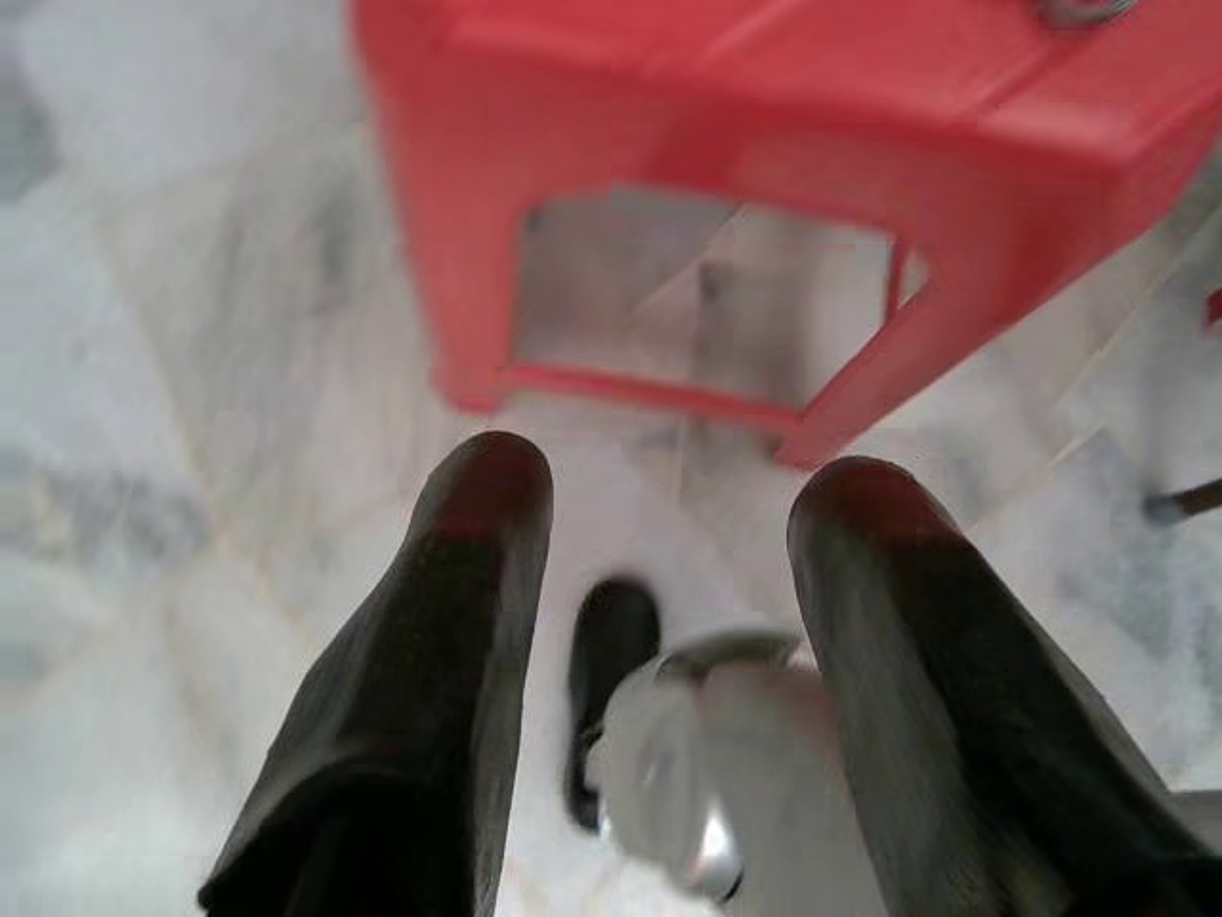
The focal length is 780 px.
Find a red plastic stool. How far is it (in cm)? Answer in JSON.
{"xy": [1012, 144], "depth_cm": 22.3}
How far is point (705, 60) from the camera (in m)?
0.218
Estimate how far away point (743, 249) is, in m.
0.673
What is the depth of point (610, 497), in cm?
64.7
